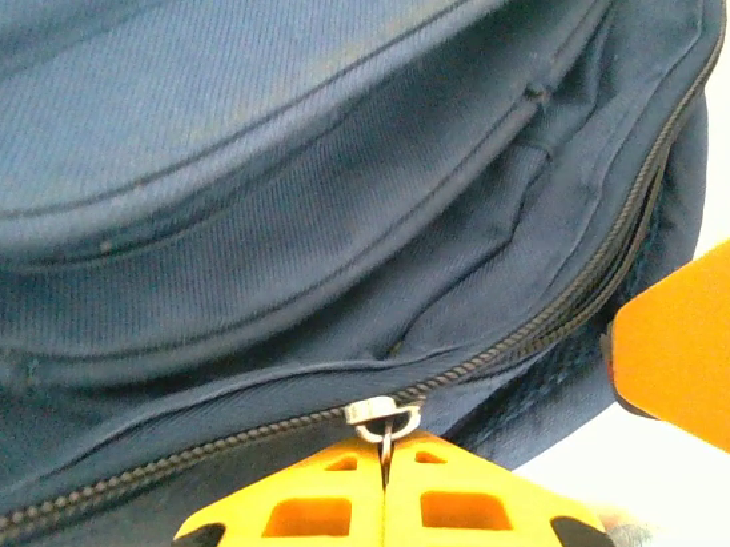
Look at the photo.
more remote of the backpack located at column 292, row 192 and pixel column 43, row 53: backpack located at column 292, row 192
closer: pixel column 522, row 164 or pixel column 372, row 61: pixel column 372, row 61
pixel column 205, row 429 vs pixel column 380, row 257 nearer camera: pixel column 205, row 429
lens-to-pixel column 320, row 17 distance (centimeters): 10
